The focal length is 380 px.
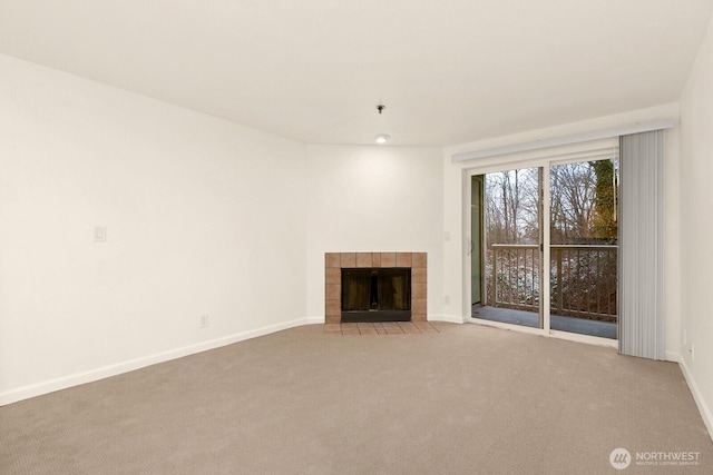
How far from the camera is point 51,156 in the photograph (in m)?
2.68

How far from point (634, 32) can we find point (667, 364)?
2.64m

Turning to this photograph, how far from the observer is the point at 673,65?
8.49 feet

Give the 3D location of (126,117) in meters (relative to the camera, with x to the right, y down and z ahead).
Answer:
(-1.84, -0.96, 3.08)

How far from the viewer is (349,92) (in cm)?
307

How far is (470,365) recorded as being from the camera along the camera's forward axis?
10.5 ft

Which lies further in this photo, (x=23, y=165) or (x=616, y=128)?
(x=616, y=128)

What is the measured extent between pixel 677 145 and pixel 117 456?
14.8 feet

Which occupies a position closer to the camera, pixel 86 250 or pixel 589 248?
pixel 86 250

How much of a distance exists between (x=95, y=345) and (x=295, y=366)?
151cm

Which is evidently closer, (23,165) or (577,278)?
(23,165)

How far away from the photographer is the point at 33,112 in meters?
2.60

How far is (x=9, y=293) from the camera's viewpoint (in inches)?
98.3

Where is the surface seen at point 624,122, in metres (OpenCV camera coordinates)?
(2.47, -1.06, 3.54)

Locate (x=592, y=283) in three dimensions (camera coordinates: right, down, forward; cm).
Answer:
(280, 54, 456)

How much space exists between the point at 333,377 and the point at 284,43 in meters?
2.32

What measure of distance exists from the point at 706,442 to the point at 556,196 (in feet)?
8.91

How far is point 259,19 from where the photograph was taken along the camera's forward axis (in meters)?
2.07

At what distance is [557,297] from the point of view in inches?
187

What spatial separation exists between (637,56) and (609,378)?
2263 millimetres

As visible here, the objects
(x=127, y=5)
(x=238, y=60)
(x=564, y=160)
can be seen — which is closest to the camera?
(x=127, y=5)

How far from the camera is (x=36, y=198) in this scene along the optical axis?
261 centimetres

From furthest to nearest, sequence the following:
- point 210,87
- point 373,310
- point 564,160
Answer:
1. point 373,310
2. point 564,160
3. point 210,87
